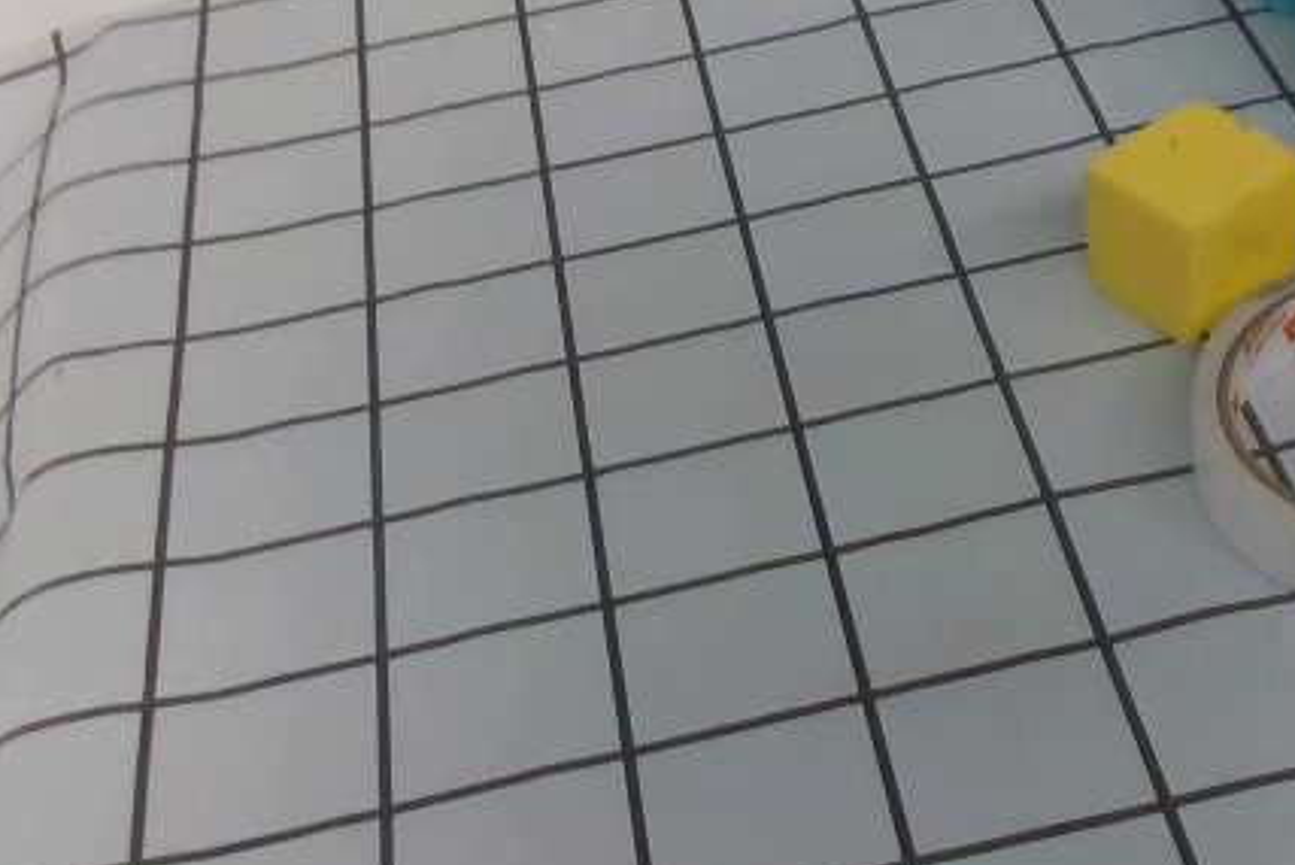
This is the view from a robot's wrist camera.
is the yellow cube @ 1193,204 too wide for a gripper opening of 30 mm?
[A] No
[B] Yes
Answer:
B
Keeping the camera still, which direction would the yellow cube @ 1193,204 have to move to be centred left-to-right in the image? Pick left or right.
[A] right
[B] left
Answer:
B
